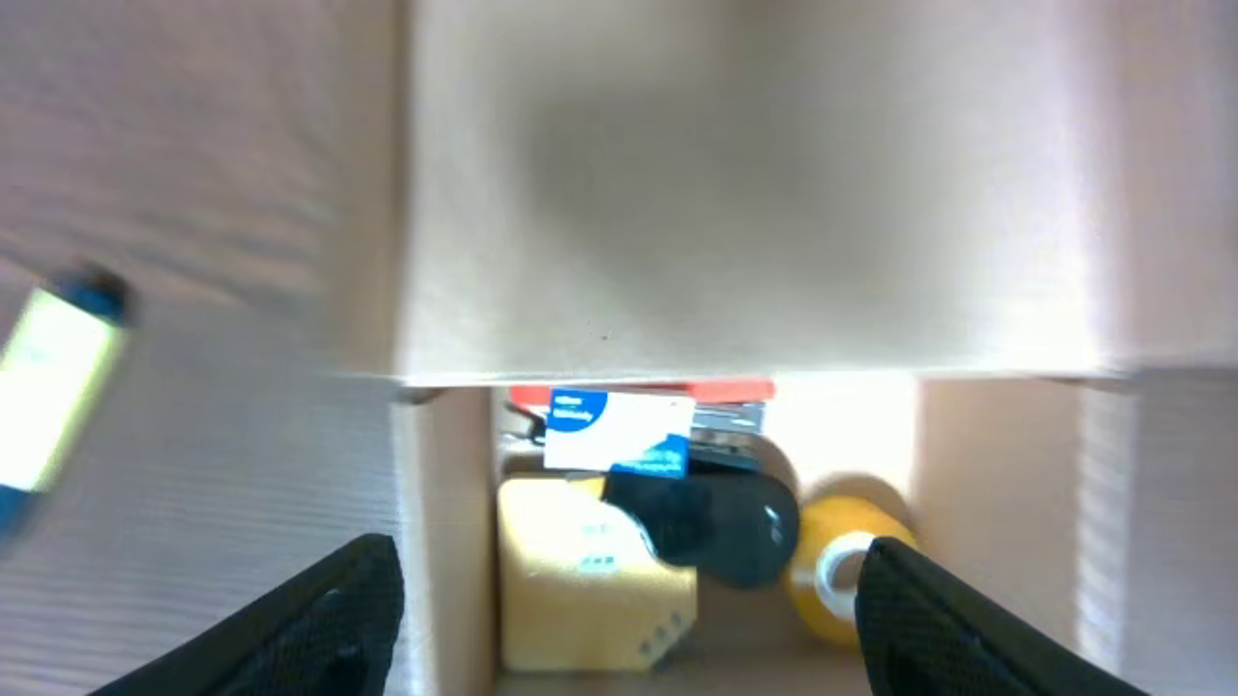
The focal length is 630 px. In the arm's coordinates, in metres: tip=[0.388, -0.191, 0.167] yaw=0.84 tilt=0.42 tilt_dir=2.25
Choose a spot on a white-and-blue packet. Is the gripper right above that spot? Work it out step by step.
White-and-blue packet: pixel (610, 430)
Going straight down, the gripper lands at: (594, 424)
Error right in the image ≈ 0.006 m
Error up in the image ≈ -0.002 m
Image right, in the arm's axes = (cos(yaw), sin(yaw)) = (cos(0.84), sin(0.84)) = (0.667, 0.745)
Image up, in the arm's axes = (-sin(yaw), cos(yaw)) = (-0.745, 0.667)
Move = error right × image right + error up × image up = 0.006 × (0.667, 0.745) + (-0.002) × (-0.745, 0.667) = (0.005, 0.003) m
Target = tip + move = (0.388, -0.191) + (0.005, 0.003) = (0.393, -0.188) m
Distance to move = √(0.005² + 0.003²) = 0.006 m
Lined up (within 0.02 m)? 0.006 < 0.02, so yes
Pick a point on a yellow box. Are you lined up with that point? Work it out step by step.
Yellow box: pixel (565, 579)
Going straight down, the gripper lands at: (594, 424)
Error right in the image ≈ -0.011 m
Error up in the image ≈ -0.067 m
Image right, in the arm's axes = (cos(yaw), sin(yaw)) = (cos(0.84), sin(0.84)) = (0.667, 0.745)
Image up, in the arm's axes = (-sin(yaw), cos(yaw)) = (-0.745, 0.667)
Move = error right × image right + error up × image up = -0.011 × (0.667, 0.745) + (-0.067) × (-0.745, 0.667) = (0.043, -0.053) m
Target = tip + move = (0.388, -0.191) + (0.043, -0.053) = (0.431, -0.244) m
Distance to move = √(0.043² + (-0.053)²) = 0.068 m
Lined up (within 0.02 m)? 0.068 ≥ 0.02, so no
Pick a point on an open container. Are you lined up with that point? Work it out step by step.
Open container: pixel (442, 551)
Going straight down, the gripper lands at: (594, 424)
Error right in the image ≈ -0.047 m
Error up in the image ≈ -0.031 m
Image right, in the arm's axes = (cos(yaw), sin(yaw)) = (cos(0.84), sin(0.84)) = (0.667, 0.745)
Image up, in the arm's axes = (-sin(yaw), cos(yaw)) = (-0.745, 0.667)
Move = error right × image right + error up × image up = -0.047 × (0.667, 0.745) + (-0.031) × (-0.745, 0.667) = (-0.008, -0.056) m
Target = tip + move = (0.388, -0.191) + (-0.008, -0.056) = (0.380, -0.247) m
Distance to move = √((-0.008)² + (-0.056)²) = 0.057 m
Lined up (within 0.02 m)? 0.057 ≥ 0.02, so no
